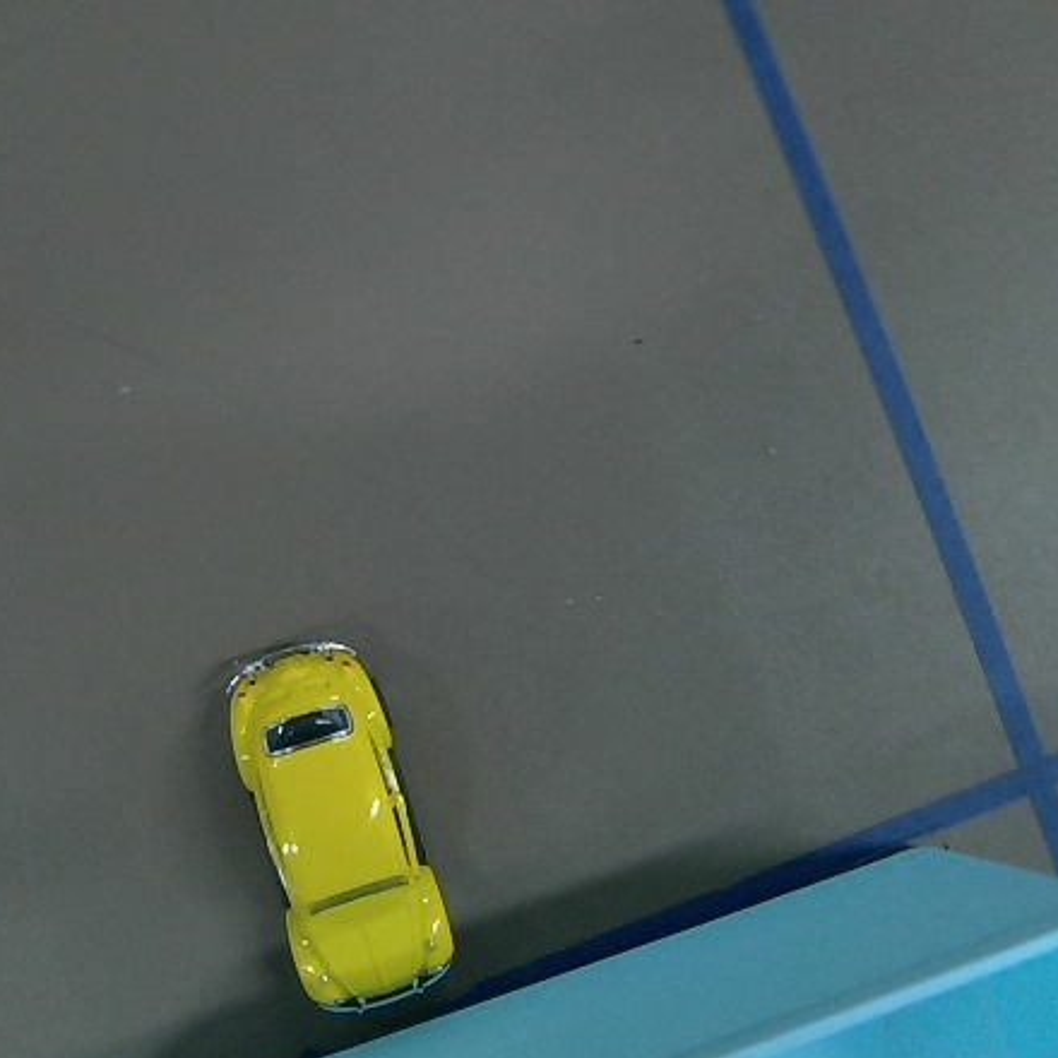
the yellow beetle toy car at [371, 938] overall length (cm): 11
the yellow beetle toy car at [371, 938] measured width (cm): 4
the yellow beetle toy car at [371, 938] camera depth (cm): 33
